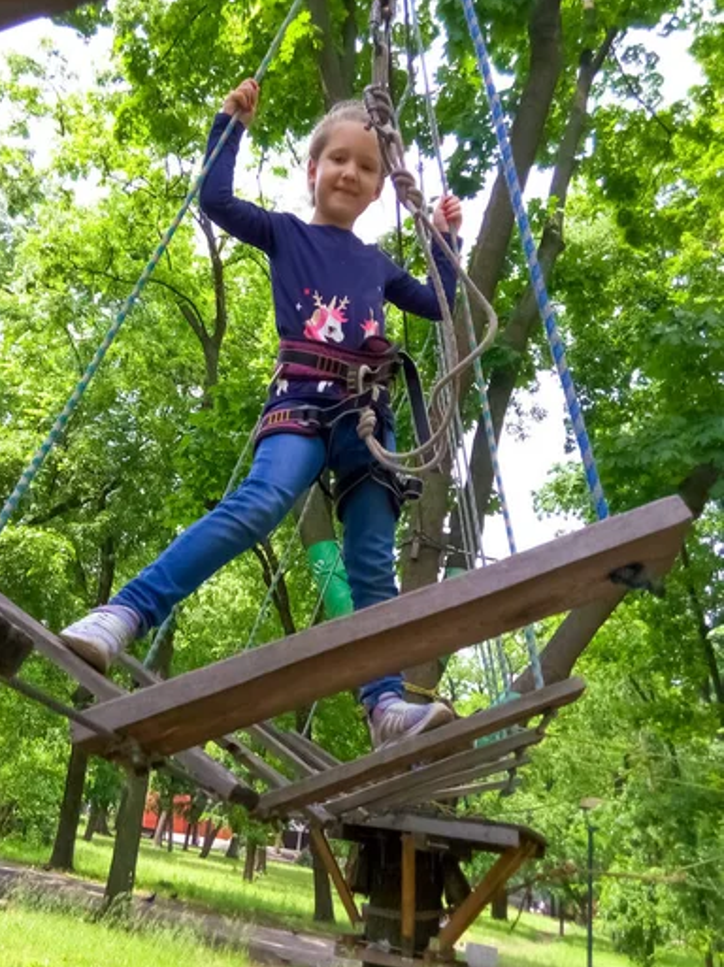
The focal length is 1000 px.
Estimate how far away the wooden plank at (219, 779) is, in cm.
249.4
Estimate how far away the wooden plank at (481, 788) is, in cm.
355.1
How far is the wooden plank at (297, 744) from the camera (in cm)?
372.5
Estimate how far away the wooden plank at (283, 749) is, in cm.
324.0
